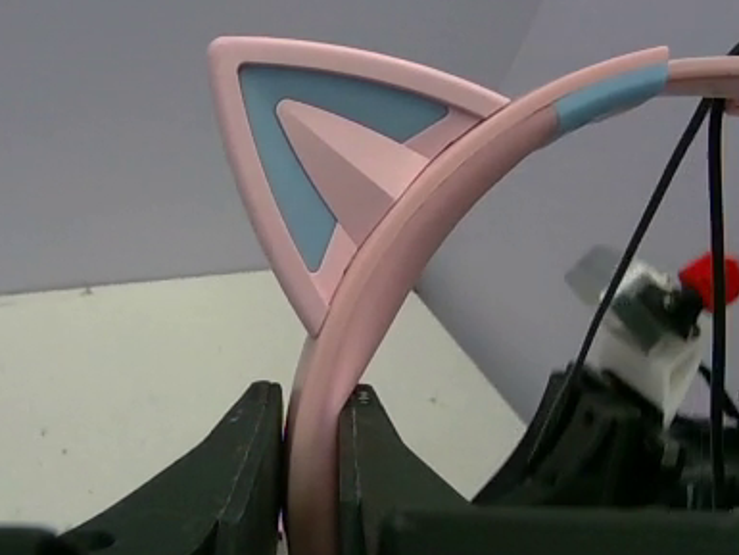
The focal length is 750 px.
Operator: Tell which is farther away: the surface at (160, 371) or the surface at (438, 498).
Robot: The surface at (160, 371)
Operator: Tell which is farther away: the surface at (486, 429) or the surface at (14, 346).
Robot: The surface at (486, 429)
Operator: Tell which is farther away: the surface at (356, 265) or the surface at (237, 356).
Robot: The surface at (237, 356)
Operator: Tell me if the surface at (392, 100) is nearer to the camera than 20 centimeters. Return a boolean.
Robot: True
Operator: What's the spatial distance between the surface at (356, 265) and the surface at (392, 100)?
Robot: Roughly 2.9 centimeters
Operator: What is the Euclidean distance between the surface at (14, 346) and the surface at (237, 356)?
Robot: Roughly 22.8 centimeters
